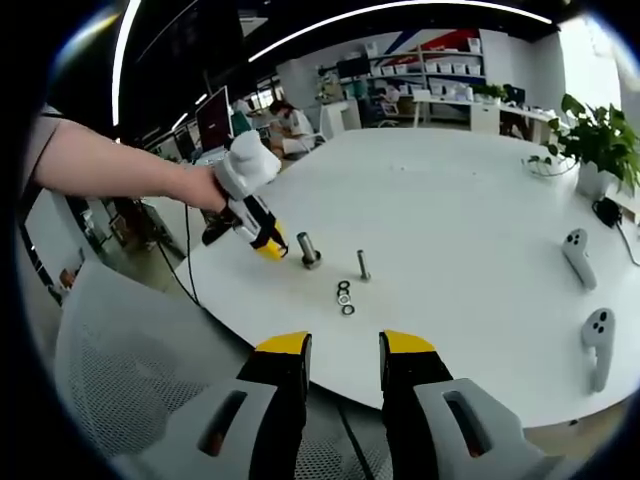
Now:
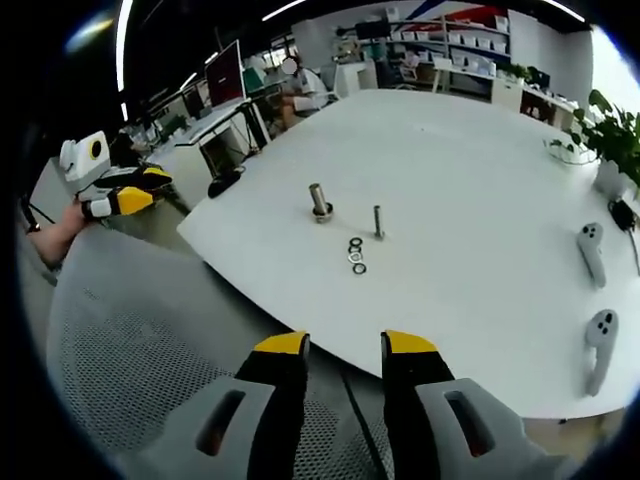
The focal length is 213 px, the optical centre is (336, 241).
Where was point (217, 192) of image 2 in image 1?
[211, 239]
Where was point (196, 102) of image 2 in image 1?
[187, 143]
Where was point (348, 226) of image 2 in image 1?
[336, 271]
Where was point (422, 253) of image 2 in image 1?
[407, 290]
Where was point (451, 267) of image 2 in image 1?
[436, 300]
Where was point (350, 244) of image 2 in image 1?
[338, 287]
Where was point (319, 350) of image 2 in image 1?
[316, 387]
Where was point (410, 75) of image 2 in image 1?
[392, 110]
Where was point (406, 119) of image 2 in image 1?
[388, 158]
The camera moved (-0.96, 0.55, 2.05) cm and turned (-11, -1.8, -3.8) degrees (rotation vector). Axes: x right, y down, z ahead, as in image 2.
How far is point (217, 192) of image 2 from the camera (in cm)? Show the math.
In image 1: (211, 239)
Lens distortion: too large to triangulate
Depth: about 52.1 cm
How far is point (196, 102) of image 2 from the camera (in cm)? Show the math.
In image 1: (187, 143)
Lens distortion: too large to triangulate
Depth: about 305.4 cm
